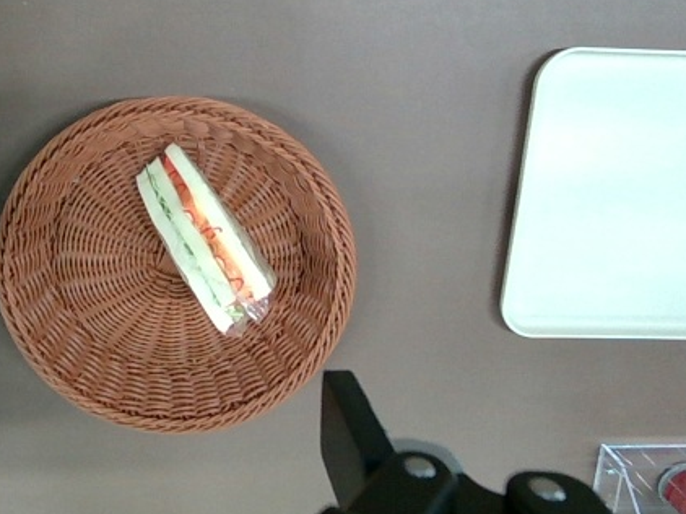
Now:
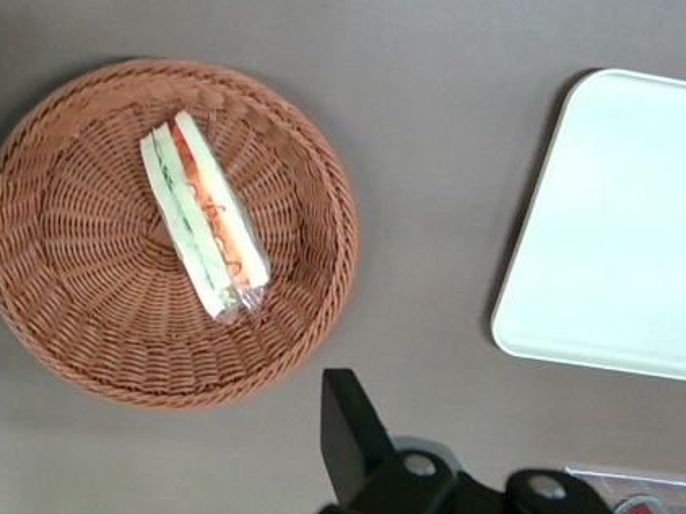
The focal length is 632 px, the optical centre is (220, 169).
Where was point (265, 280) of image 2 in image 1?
[268, 291]
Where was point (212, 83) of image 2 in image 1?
[194, 114]
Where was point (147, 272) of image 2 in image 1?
[160, 302]
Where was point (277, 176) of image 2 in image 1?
[270, 193]
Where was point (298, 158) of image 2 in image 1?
[286, 173]
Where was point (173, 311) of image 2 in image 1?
[190, 336]
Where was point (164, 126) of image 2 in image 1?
[157, 160]
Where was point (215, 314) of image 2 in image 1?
[225, 330]
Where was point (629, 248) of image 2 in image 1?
[623, 216]
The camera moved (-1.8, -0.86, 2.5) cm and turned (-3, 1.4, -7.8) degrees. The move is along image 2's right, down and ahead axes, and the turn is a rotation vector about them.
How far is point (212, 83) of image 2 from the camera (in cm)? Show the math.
Match in image 1: (194, 114)
Lens distortion: small
Corrected for the turn = (194, 114) rotated by (3, -1.4, 7.8) degrees = (188, 76)
Shift in x = 188 − 212 = -24 px
Pixels from centre = 188 − 220 = -32 px
Depth = (focal length × move right − pixels from centre × move ahead) / shift = (632 × (-1.8) − (-32) × 2.5) / (-24) = (-1137.6 − (-80)) / (-24) = -1057.6 / (-24) = 44.1 cm
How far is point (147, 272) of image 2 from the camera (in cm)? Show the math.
Match in image 1: (160, 302)
Lens distortion: small
Corrected for the turn = (160, 302) rotated by (3, -1.4, 7.8) degrees = (130, 258)
Shift in x = 130 − 147 = -17 px
Pixels from centre = 130 − 220 = -90 px
Depth = (focal length × move right − pixels from centre × move ahead) / shift = (632 × (-1.8) − (-90) × 2.5) / (-17) = (-1137.6 − (-225)) / (-17) = -912.6 / (-17) = 53.7 cm
